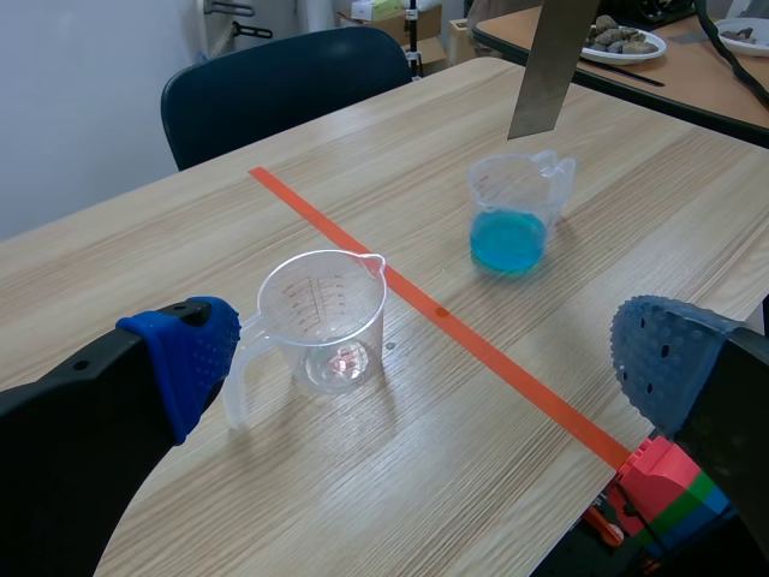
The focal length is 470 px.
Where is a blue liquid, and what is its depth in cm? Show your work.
Location: (508, 239)
Opposite edges: (470, 235), (545, 246)
Size in the image = √((545 - 470)² + (246 - 235)²) = 76 px
Real size ≈ 7.2 cm
Distance from the camera = focal length × real size / size in the image = 470 × 7.2 / 76 = 44.5 cm
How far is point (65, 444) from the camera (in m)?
0.068
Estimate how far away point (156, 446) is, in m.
0.089
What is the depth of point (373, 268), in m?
0.357
